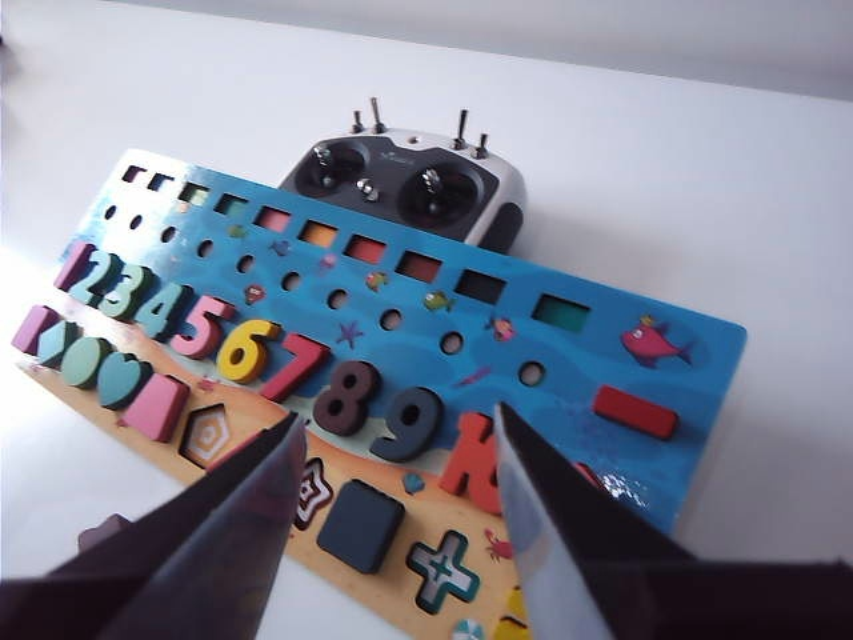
Q: Tell me the width of the cube in the real world. Report lengths in m. Format: JSON
A: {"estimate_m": 0.034}
Q: the cube or the remote controller nearer to camera
Format: JSON
A: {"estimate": "cube"}
Q: How far is the cube at (361, 522) to the remote controller at (408, 187) in m? Format: JSON
A: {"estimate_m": 0.201}
